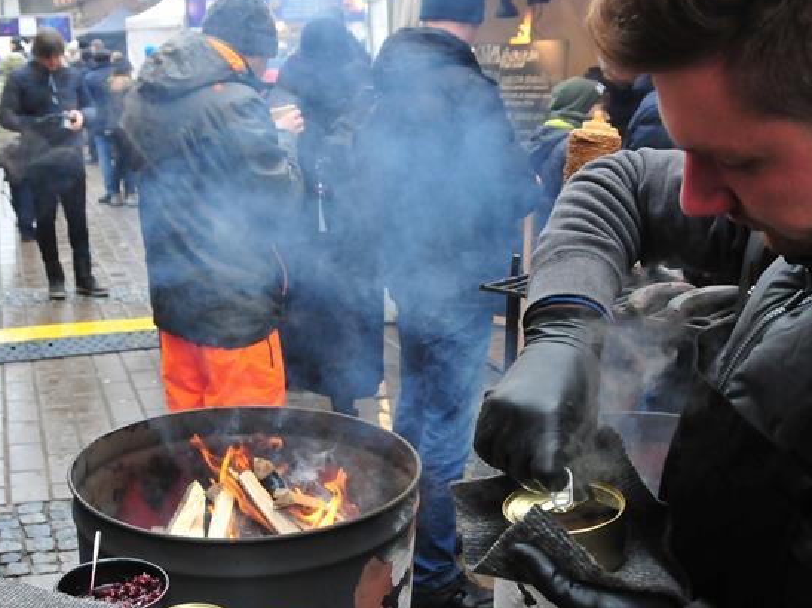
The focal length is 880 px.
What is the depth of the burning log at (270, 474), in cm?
299.8
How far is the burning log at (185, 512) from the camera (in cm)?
286.5
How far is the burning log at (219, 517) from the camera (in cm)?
281.7
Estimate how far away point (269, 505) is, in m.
2.867
